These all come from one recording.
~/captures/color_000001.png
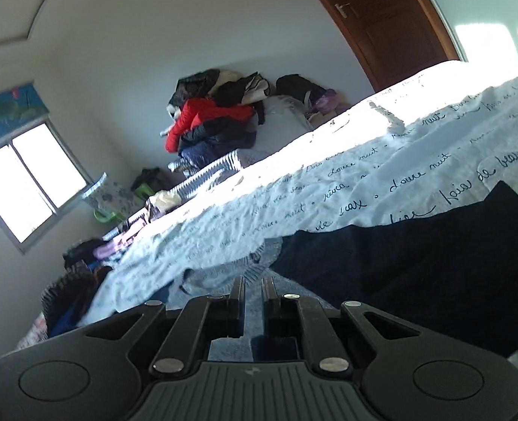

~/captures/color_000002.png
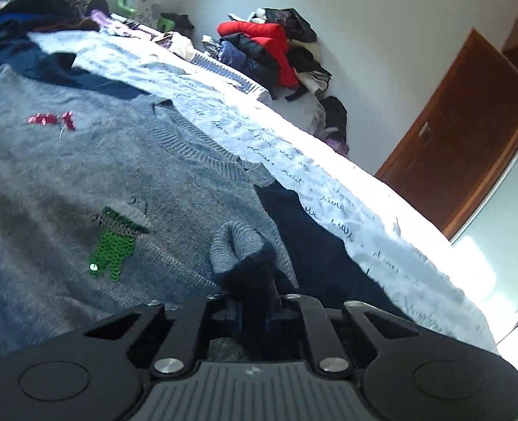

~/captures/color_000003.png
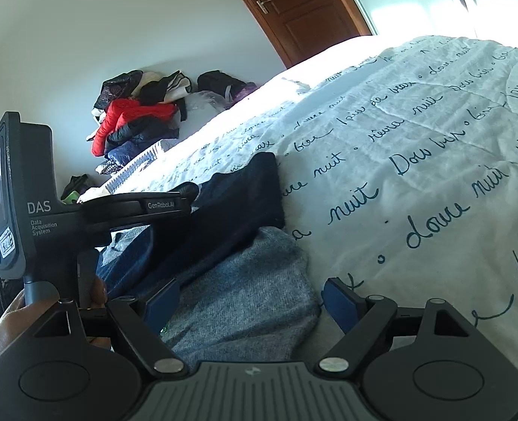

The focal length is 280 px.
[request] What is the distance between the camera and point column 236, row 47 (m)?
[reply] Somewhere near 2.177 meters.
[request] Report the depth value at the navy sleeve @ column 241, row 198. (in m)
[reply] About 0.293 meters.
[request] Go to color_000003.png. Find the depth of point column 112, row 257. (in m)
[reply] Estimated at 0.390 meters.
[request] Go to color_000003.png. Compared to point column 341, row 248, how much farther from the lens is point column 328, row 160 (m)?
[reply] 0.090 meters behind.
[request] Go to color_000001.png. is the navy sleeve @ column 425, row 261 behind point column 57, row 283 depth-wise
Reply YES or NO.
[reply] NO
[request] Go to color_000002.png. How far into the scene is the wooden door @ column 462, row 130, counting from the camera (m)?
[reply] Estimated at 1.953 meters.
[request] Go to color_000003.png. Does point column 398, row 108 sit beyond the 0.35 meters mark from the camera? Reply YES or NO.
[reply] NO
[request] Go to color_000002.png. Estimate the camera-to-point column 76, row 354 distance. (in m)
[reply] About 0.051 meters from the camera.
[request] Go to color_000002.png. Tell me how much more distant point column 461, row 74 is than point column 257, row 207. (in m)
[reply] Close to 1.522 meters.
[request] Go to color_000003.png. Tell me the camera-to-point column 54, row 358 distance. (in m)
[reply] I'd say 0.047 meters.
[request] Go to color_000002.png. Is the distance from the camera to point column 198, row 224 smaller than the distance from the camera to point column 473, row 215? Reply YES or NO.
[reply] YES
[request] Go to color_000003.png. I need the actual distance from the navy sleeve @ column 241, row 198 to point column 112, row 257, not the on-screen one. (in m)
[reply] 0.245 meters or so.
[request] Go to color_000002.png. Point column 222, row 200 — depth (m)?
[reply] Depth: 0.239 meters.
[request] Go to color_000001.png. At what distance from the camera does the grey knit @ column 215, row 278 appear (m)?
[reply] Close to 0.390 meters.
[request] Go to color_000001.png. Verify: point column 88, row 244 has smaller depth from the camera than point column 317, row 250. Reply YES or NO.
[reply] NO
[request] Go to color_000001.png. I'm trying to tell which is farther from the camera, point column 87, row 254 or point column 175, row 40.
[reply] I'd go with point column 175, row 40.
